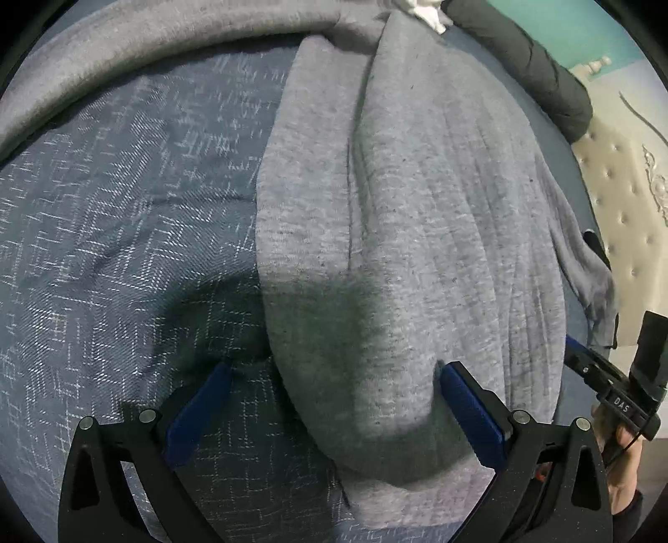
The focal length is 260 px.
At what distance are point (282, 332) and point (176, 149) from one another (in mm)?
109

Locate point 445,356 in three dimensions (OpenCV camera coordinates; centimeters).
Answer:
(4.9, 3.3, 10.5)

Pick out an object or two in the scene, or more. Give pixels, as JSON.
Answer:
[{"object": "beige tufted headboard", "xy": [617, 208]}, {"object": "dark puffy jacket", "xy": [534, 62]}]

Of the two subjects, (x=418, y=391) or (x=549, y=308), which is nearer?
(x=418, y=391)

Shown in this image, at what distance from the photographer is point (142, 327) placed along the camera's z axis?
0.085 m

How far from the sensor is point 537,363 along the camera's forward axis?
0.131 metres

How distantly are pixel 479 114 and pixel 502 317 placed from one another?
0.586 ft

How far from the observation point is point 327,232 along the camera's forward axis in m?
0.118

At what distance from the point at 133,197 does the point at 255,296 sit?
80 millimetres

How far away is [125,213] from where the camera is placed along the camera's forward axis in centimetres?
8.7

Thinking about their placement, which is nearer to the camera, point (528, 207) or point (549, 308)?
point (549, 308)

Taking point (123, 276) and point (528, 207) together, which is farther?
point (528, 207)

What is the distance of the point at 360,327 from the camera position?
0.100m

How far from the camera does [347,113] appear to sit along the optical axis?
13.9cm

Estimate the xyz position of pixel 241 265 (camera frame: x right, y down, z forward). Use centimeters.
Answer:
(-4.3, -0.8, 10.9)

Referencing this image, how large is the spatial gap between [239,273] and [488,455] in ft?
0.403

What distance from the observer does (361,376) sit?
94 millimetres

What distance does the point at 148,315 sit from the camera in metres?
0.087
